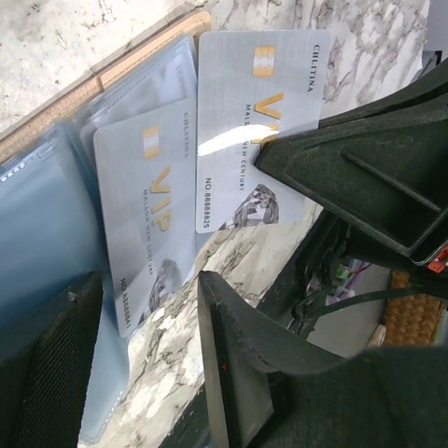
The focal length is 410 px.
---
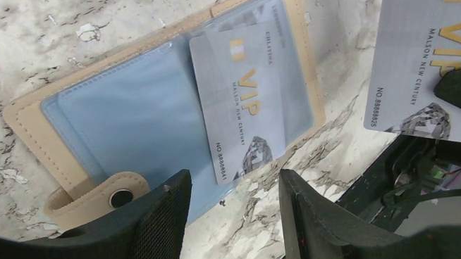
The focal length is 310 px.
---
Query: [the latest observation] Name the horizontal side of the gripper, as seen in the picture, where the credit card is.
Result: Right.
